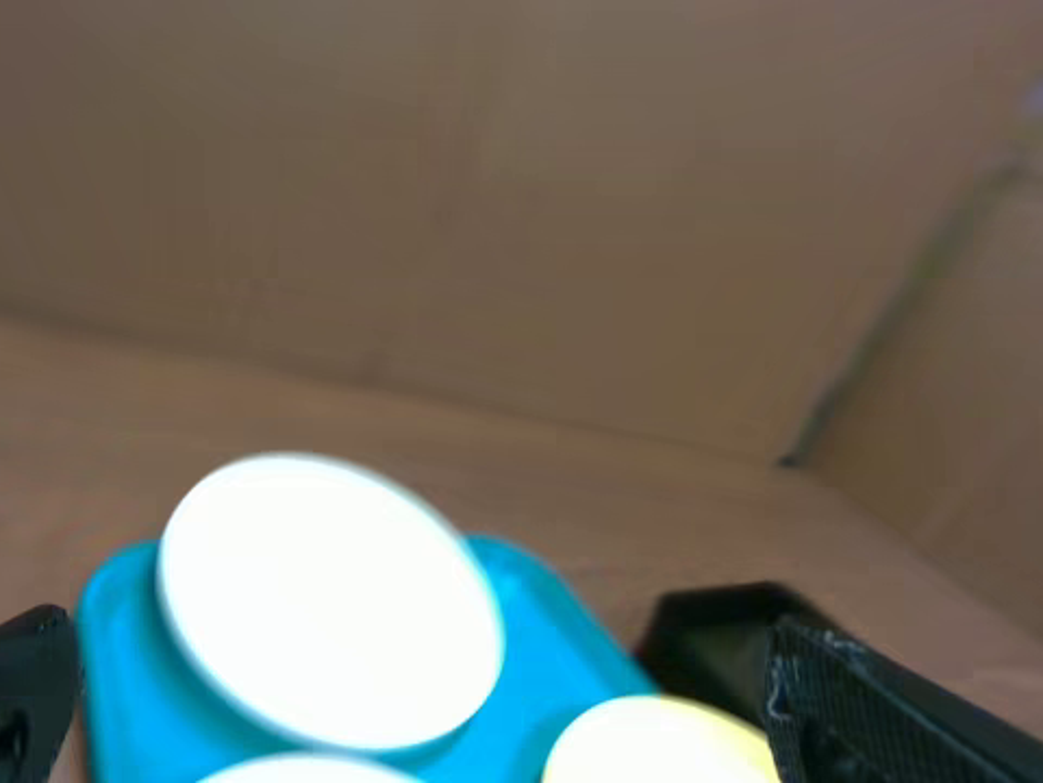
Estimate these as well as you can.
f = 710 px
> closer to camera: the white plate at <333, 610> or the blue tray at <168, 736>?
the blue tray
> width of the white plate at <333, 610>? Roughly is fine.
roughly 18 centimetres
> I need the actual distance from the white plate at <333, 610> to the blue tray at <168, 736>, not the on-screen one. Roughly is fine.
roughly 11 centimetres
